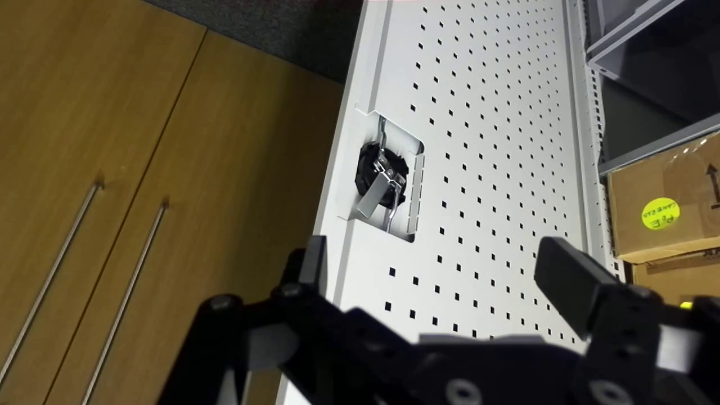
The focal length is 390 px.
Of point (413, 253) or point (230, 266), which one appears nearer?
point (413, 253)

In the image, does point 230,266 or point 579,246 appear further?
point 230,266

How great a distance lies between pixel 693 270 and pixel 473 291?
1.598ft

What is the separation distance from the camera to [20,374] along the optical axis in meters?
1.050

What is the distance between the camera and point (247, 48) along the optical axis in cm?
174.2

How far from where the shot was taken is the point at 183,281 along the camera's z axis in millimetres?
1290

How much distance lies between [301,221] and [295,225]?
0.035 m

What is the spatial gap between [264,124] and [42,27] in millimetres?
814

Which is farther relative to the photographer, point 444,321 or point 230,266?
point 230,266

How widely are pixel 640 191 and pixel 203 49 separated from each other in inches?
63.83

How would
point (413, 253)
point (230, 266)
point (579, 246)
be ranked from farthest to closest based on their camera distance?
point (230, 266)
point (579, 246)
point (413, 253)

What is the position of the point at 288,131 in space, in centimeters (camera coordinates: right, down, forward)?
(-28.5, -30.2, 166.1)

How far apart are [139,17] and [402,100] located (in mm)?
1508

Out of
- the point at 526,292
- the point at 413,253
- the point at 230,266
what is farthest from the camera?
the point at 230,266

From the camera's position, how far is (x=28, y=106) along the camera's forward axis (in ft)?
4.123

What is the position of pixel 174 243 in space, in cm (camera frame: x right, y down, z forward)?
(-61.6, 14.2, 132.2)

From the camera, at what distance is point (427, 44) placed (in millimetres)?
588

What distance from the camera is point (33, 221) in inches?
46.18

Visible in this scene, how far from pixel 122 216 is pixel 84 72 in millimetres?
550

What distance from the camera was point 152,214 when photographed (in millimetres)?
1325

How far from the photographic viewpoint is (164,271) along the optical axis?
1278mm

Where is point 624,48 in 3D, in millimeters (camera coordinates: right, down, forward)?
(753, -429, 1073)

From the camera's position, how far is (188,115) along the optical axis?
1.506 m
